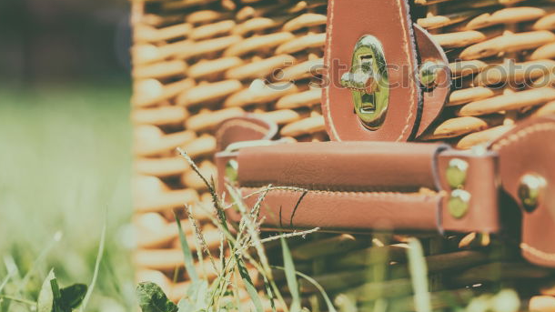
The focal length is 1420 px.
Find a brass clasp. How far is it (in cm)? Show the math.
Pixel: (368, 82)
Endpoints: (366, 35), (371, 128)
Span in pixels = √((371 − 366)² + (128 − 35)²) = 93 px
Real span ≈ 3.4 cm
Distance = focal length × real span / span in pixels = 1420 × 3.4 / 93 = 51.9 cm
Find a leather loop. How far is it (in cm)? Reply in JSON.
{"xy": [442, 187], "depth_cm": 48.3}
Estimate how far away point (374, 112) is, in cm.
51.9
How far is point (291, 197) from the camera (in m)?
0.516
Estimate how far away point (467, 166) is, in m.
0.476
